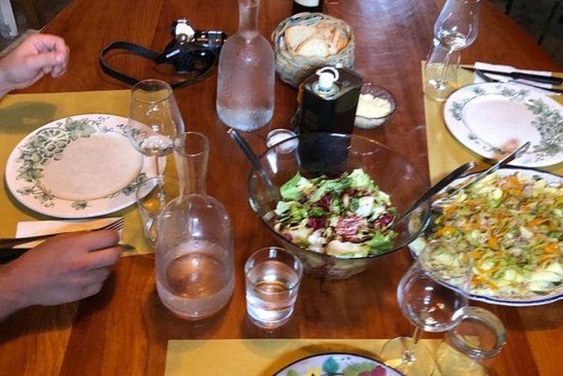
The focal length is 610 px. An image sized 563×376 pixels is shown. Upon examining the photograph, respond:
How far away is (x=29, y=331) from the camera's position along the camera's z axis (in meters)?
0.85

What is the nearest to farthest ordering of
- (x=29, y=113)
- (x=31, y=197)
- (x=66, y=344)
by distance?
1. (x=66, y=344)
2. (x=31, y=197)
3. (x=29, y=113)

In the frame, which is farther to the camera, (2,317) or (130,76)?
(130,76)

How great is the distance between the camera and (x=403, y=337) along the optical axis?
86 cm

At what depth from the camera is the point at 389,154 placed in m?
1.04

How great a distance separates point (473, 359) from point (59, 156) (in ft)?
2.54

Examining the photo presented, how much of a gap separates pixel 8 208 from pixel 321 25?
72 cm

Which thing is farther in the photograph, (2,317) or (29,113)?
(29,113)

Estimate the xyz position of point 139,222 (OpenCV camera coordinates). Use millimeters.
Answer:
(-230, 55, 994)

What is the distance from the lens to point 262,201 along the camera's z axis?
3.22ft

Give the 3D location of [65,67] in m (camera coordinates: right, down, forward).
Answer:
(-0.43, -0.24, 1.22)

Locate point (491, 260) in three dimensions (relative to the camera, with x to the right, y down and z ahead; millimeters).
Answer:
(316, 110, 927)

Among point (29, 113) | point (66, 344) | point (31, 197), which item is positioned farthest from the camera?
point (29, 113)

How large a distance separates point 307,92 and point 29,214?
0.50 m

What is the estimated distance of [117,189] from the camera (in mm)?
1046

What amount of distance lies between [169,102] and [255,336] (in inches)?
16.8

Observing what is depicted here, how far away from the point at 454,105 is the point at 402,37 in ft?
0.92

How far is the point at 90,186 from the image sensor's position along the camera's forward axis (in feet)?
3.45

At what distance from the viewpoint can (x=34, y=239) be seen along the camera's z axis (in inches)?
36.9

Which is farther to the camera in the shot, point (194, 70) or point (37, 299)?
point (194, 70)

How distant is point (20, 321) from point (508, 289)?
2.30ft

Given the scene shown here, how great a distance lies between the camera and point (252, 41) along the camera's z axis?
3.74ft

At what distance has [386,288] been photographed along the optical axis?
93 cm
